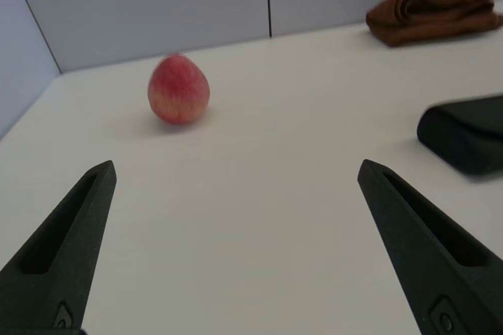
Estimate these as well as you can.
1. Give me the width of the peach at (177, 88), please.
a: 0.04 m b: 0.13 m c: 0.07 m d: 0.03 m
c: 0.07 m
2. For this image, determine the depth of the peach at (177, 88).
a: 0.18 m b: 0.51 m c: 0.25 m d: 0.36 m
d: 0.36 m
